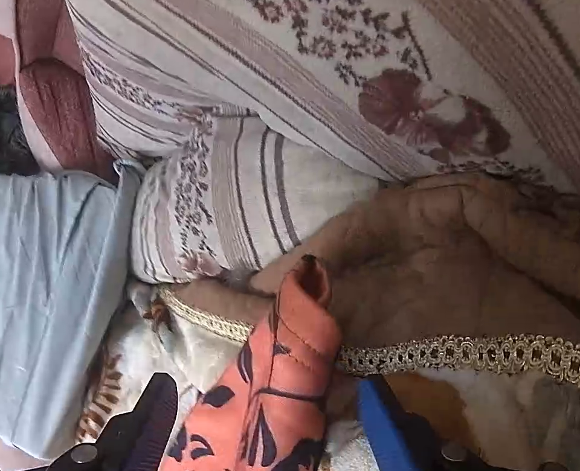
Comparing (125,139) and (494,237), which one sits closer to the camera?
(494,237)

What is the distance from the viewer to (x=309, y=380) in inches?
4.22

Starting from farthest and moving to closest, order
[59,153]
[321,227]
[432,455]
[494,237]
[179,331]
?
[59,153]
[179,331]
[321,227]
[494,237]
[432,455]

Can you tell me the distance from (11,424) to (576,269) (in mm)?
501

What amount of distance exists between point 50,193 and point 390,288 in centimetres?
43.6

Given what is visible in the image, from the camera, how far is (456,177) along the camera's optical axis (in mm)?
150

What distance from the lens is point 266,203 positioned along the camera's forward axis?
0.23 meters

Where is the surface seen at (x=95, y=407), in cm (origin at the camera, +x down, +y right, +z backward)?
(18.8, -21.8, -34.2)

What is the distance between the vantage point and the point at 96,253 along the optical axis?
374 millimetres

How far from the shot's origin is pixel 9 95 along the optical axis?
1.499 feet

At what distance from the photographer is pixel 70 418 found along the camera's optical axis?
1.096 feet

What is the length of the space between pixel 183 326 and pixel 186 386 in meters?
0.05

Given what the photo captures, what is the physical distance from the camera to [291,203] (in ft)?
0.73

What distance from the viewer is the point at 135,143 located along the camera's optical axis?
414 millimetres

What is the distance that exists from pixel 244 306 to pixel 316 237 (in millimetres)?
65

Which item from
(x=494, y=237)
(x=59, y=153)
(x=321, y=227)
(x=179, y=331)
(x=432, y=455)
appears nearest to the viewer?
(x=432, y=455)

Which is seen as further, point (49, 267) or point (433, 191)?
point (49, 267)

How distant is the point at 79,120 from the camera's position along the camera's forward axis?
0.47m

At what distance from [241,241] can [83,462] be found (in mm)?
201

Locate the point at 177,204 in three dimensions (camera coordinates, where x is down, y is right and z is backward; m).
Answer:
(-0.028, -0.096, -0.310)

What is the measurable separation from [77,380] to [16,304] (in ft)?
0.40

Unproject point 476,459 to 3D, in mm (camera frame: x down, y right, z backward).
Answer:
(50, 45, -67)

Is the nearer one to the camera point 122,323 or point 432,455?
point 432,455
